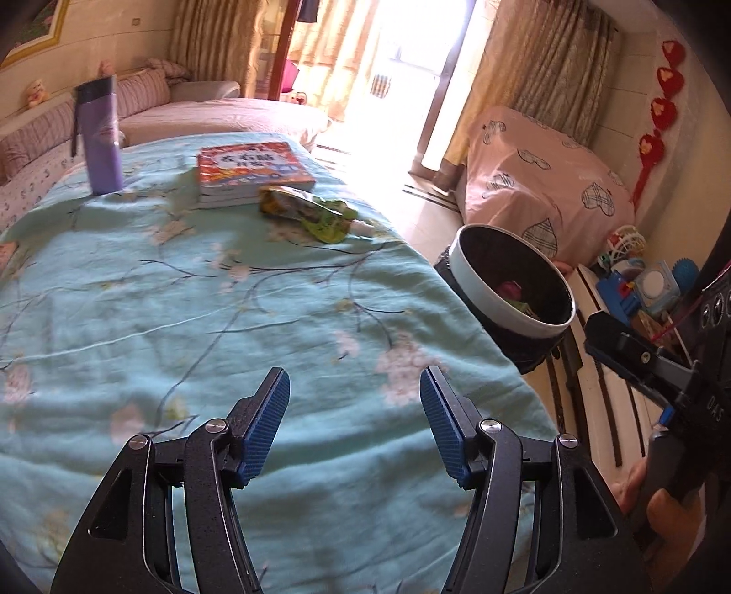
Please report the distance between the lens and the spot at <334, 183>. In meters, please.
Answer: Around 0.431 metres.
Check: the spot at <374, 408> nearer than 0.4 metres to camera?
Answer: Yes.
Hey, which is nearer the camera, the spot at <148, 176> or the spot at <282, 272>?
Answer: The spot at <282, 272>.
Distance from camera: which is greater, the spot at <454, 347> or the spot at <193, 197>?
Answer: The spot at <193, 197>.
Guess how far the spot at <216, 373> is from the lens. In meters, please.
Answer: Around 0.177 metres.
